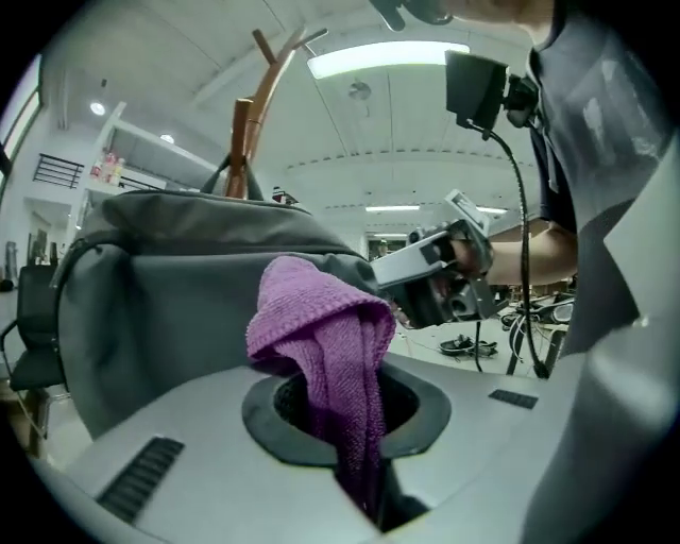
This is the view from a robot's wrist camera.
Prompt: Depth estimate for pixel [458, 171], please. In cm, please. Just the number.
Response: 223.3

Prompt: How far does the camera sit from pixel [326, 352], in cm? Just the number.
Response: 6.3

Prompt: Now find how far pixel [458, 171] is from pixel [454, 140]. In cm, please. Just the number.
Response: 83.7

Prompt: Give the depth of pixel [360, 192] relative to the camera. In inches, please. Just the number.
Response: 138.3

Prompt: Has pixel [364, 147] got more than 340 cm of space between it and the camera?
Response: no

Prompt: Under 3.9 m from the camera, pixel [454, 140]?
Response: yes

